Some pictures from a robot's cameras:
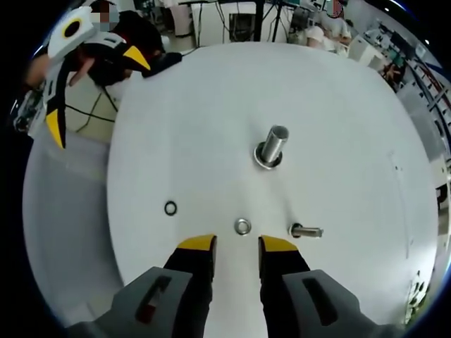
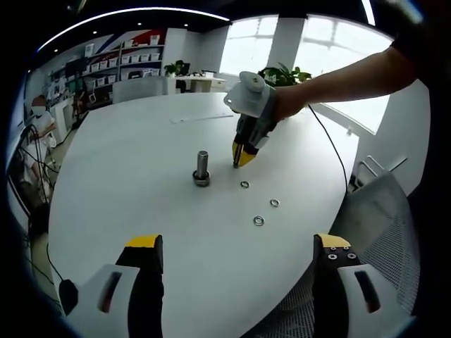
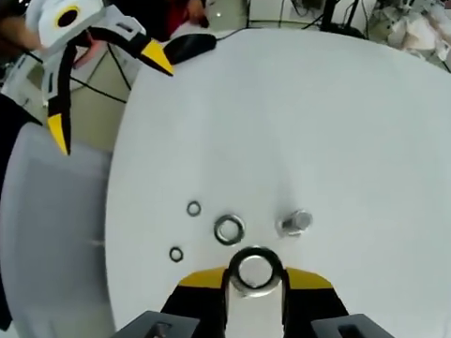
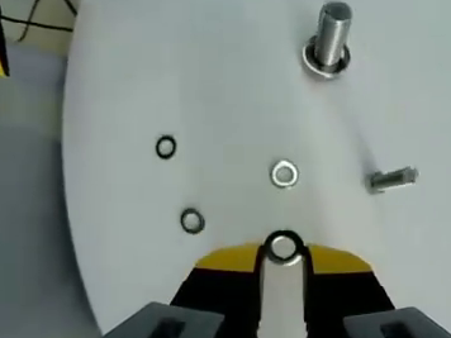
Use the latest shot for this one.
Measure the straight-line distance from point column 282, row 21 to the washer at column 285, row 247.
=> Approx. 0.176 metres
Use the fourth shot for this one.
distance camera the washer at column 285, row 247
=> Approx. 0.132 metres
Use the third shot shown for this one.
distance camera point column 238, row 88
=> Approx. 0.281 metres
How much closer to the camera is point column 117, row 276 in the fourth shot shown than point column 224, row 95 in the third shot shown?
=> 0.079 metres
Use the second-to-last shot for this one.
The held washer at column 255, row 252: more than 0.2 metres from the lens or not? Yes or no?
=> No
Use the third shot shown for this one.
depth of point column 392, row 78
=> Approx. 0.257 metres
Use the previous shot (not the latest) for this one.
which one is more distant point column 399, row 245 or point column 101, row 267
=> Point column 101, row 267
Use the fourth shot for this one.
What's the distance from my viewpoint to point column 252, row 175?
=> Approx. 0.184 metres
